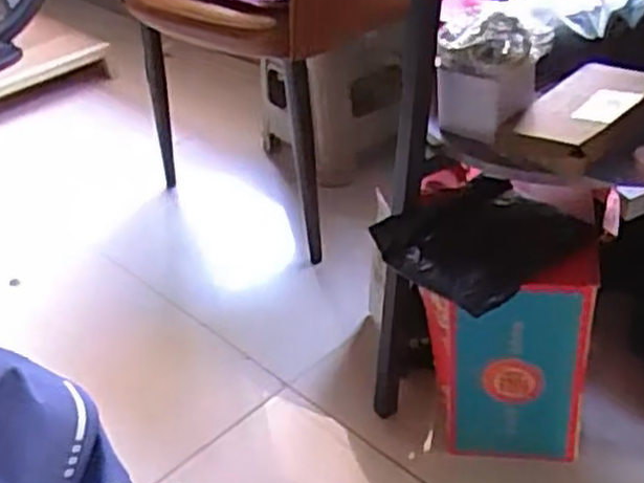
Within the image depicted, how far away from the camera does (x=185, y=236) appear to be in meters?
1.742

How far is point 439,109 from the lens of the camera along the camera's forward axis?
3.082ft

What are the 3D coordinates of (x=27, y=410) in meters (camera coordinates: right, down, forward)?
(-0.126, 0.072, 0.353)

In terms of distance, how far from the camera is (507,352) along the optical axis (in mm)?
956

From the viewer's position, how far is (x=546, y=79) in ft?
3.088

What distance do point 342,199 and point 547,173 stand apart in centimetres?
78.3

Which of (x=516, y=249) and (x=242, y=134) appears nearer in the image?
(x=516, y=249)

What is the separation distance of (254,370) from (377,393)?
0.205 meters

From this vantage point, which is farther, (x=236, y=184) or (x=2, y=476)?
(x=236, y=184)

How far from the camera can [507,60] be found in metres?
0.843

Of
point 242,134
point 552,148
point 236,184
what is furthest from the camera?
point 236,184

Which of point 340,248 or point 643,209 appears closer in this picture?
point 643,209

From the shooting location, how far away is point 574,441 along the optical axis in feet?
3.331

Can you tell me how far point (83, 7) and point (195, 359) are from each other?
5.234 feet

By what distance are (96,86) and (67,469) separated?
6.097 feet

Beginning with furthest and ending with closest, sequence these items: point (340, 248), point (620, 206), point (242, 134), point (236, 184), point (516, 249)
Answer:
point (236, 184), point (242, 134), point (340, 248), point (620, 206), point (516, 249)

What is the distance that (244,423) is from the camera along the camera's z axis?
122.9 cm

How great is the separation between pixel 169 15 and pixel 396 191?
22.05 inches

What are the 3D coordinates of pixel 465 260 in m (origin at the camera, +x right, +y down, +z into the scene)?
(0.166, 0.022, 0.938)

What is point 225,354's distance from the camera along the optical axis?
4.269 ft

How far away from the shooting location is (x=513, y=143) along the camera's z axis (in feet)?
2.794

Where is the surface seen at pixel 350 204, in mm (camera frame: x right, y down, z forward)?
(55, -70, 1571)

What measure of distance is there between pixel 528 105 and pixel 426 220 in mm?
186
